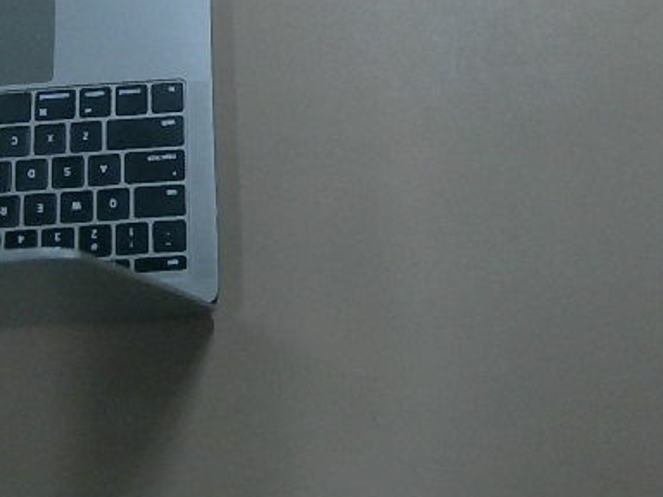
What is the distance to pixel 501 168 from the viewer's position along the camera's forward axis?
408mm

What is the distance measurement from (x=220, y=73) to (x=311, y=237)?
102 millimetres

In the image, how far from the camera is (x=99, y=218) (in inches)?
15.75

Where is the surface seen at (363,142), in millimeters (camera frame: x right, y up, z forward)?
(16, 55, 412)

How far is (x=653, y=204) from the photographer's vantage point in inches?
15.83

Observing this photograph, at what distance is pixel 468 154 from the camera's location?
1.343 ft

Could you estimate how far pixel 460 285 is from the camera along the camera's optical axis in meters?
0.398

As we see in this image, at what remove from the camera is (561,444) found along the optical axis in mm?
384

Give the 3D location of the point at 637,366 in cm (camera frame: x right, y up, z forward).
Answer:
(14.5, -5.6, 38.9)

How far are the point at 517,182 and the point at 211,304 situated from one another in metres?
0.165

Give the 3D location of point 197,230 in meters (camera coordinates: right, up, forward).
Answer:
(-0.067, 0.009, 0.398)

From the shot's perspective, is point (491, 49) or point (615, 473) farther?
point (491, 49)

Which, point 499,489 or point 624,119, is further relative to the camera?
point 624,119

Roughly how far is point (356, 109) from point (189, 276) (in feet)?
0.402

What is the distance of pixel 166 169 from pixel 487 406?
0.644 ft

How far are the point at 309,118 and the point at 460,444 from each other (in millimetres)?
178

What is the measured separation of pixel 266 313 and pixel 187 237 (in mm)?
55

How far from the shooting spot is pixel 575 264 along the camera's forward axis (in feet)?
1.306

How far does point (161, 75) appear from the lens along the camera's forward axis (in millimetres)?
413

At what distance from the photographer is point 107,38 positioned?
418mm
